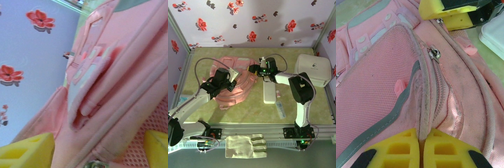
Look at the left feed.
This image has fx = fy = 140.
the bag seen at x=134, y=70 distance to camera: 3.6 in
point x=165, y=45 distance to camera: 3.1 in
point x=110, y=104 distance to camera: 3.6 in
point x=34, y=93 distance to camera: 25.7 in
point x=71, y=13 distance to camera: 25.7 in
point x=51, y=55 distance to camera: 25.8 in
